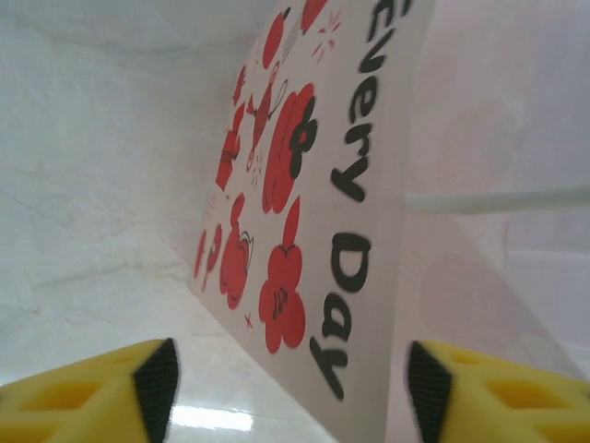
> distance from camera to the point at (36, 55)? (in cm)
26.7
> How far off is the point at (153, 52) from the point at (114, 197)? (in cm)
12.6
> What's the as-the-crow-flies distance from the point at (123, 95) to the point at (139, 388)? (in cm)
27.6
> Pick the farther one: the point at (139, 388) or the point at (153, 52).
point at (153, 52)
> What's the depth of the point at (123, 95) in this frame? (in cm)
29.2
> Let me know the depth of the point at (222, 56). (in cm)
32.6
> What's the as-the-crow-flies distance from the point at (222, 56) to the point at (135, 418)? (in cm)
31.7
